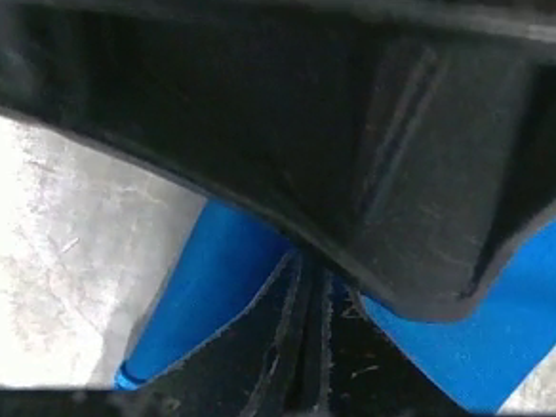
How far away from the viewer does the point at (385,286) sit? Answer: 116 mm
How far away from the viewer does the point at (4,170) sit? Answer: 144 mm
How far away from the viewer does the point at (183,235) sit? Answer: 154 mm
How far away from the viewer does the point at (440,99) sit? Answer: 87 mm
